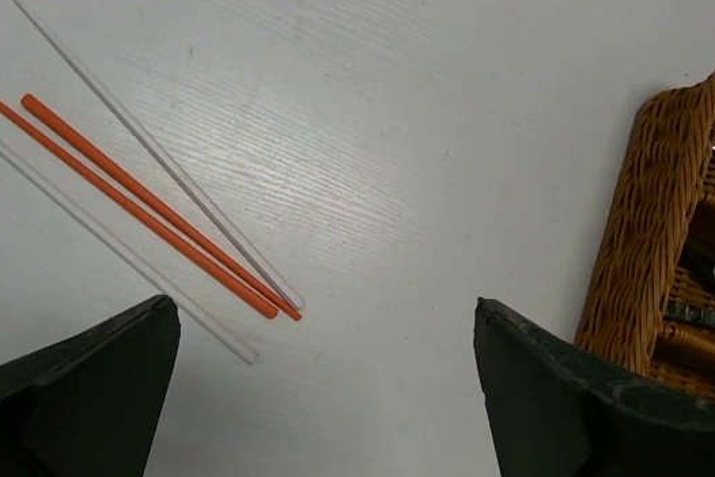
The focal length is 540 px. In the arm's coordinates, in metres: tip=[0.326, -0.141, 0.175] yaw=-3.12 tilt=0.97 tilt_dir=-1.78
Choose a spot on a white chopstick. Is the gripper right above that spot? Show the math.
White chopstick: pixel (200, 197)
Spot straight below the gripper: (246, 293)
Offset right in the picture: about -0.026 m
Offset up in the picture: about 0.053 m
Picture right, in the arm's axes = (cos(yaw), sin(yaw)) = (cos(-3.12), sin(-3.12)) = (-1.000, -0.022)
Picture up, in the arm's axes = (-sin(yaw), cos(yaw)) = (0.022, -1.000)
Move = offset right * picture right + offset up * picture up = -0.026 * (-1.000, -0.022) + 0.053 * (0.022, -1.000) = (0.027, -0.052) m
Goal = tip + move = (0.326, -0.141) + (0.027, -0.052) = (0.353, -0.193) m
Length of the move = sqrt(0.027^2 + (-0.052)^2) = 0.059 m
Lined up (within 0.02 m)? 0.059 >= 0.02, so no
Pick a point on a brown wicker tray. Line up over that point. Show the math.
Brown wicker tray: pixel (681, 193)
Spot straight below the gripper: (246, 293)
Offset right in the picture: about 0.245 m
Offset up in the picture: about 0.058 m
Picture right, in the arm's axes = (cos(yaw), sin(yaw)) = (cos(-3.12), sin(-3.12)) = (-1.000, -0.022)
Picture up, in the arm's axes = (-sin(yaw), cos(yaw)) = (0.022, -1.000)
Move = offset right * picture right + offset up * picture up = 0.245 * (-1.000, -0.022) + 0.058 * (0.022, -1.000) = (-0.244, -0.063) m
Goal = tip + move = (0.326, -0.141) + (-0.244, -0.063) = (0.082, -0.204) m
Length of the move = sqrt((-0.244)^2 + (-0.063)^2) = 0.252 m
Lined up before the move (within 0.02 m)? 0.252 >= 0.02, so no
